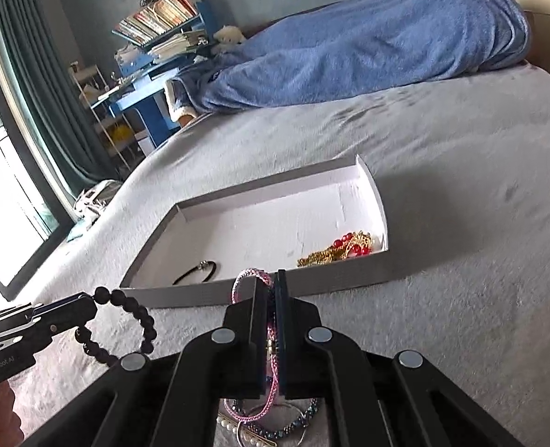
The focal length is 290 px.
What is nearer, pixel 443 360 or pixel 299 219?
pixel 443 360

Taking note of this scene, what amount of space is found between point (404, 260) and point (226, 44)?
1695mm

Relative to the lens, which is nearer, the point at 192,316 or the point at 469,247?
the point at 469,247

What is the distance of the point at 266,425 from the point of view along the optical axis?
16.8cm

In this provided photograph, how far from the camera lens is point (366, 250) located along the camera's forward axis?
252 mm

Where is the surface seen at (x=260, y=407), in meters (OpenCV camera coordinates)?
(-0.010, 0.136, 0.180)

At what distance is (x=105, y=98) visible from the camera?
140.7 cm

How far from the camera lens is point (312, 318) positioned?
0.093 metres

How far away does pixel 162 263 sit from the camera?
380 millimetres

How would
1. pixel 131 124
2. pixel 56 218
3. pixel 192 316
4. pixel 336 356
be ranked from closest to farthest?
pixel 336 356 < pixel 192 316 < pixel 56 218 < pixel 131 124

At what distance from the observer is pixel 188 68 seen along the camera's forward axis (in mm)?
1093

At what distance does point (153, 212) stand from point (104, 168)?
5.897 feet

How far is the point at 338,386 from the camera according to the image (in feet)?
0.194

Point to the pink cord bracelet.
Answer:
(253, 273)

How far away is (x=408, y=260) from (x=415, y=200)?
9.8cm

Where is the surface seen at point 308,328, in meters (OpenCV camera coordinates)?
(0.011, 0.033, 0.087)

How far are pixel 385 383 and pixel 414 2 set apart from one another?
1097 mm

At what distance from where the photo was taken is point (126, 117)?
2.051m
